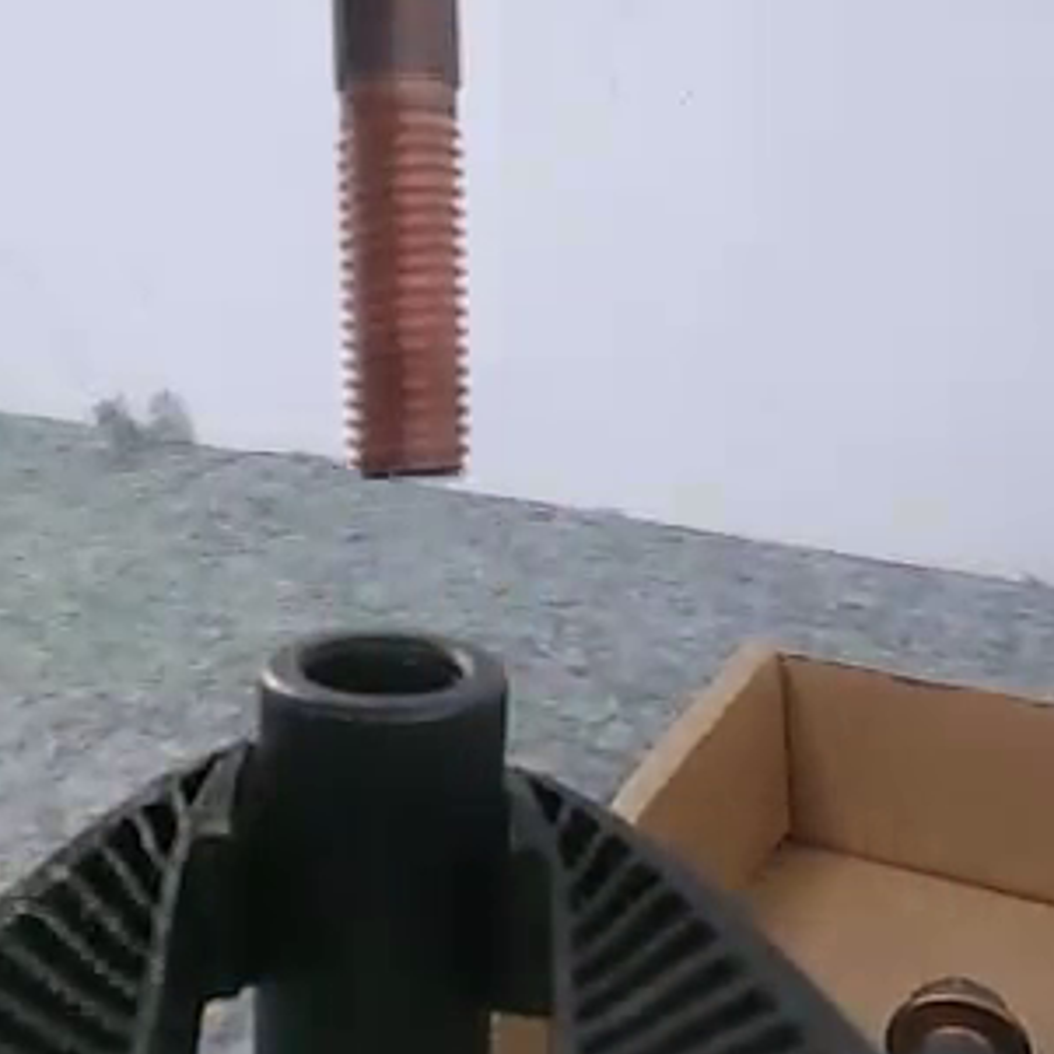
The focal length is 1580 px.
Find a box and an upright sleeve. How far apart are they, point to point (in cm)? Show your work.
Box: at (1003, 768), depth ~ 27.2 cm
Upright sleeve: at (379, 943), depth ~ 11.2 cm
Offset in the image plane ~ 10.3 cm
Depth offset = 27.2 - 11.2 = 16.0 cm
Total distance = sqrt(offset in the image plane**2 + depth offset**2) = sqrt(10.3**2 + 16.0**2) = 19.0 cm
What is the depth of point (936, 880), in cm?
28.3
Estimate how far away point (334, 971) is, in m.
0.113
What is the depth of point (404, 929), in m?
0.112
